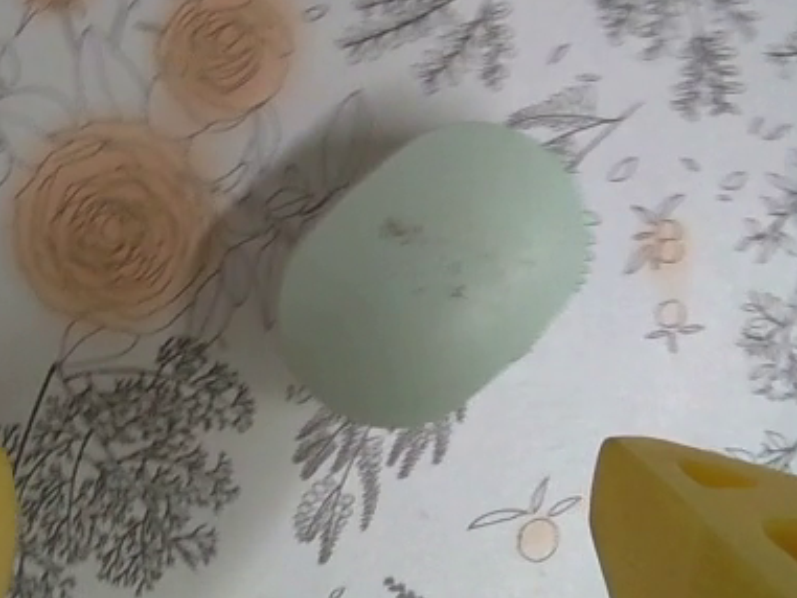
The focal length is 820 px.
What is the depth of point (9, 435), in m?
0.16
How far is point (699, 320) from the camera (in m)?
0.17
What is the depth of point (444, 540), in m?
0.16
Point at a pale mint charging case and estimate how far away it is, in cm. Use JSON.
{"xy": [434, 274], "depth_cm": 13.7}
